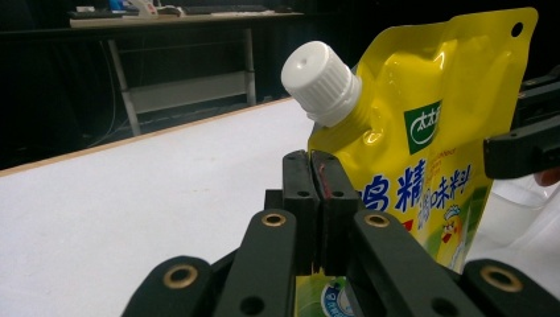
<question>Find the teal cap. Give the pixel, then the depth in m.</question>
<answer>I can't find the teal cap in this picture.</answer>
